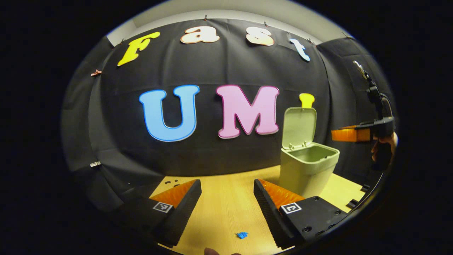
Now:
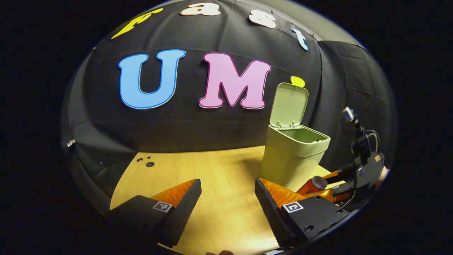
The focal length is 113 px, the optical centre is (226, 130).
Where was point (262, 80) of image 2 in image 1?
[272, 105]
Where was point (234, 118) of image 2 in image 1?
[251, 144]
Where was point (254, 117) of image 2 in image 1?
[270, 140]
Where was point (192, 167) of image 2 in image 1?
[216, 188]
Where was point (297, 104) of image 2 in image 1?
[307, 124]
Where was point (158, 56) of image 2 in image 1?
[174, 92]
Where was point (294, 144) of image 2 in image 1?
[301, 164]
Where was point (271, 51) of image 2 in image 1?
[275, 72]
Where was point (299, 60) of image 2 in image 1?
[304, 74]
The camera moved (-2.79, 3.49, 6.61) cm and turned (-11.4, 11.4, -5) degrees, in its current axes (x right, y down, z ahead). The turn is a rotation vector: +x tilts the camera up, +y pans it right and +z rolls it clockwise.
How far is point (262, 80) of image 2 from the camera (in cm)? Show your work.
In image 1: (272, 105)
Lens distortion: too large to triangulate
Depth by eye ≈ 51.6 cm
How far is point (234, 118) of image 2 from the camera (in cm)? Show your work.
In image 1: (251, 144)
Lens distortion: small
With the camera's turn undone = (251, 144) rotated by (11.4, -11.4, 5) degrees = (228, 122)
Parallax in x = 228 - 234 = -6 px, too small to triangulate
Depth by eye ≈ 58.2 cm
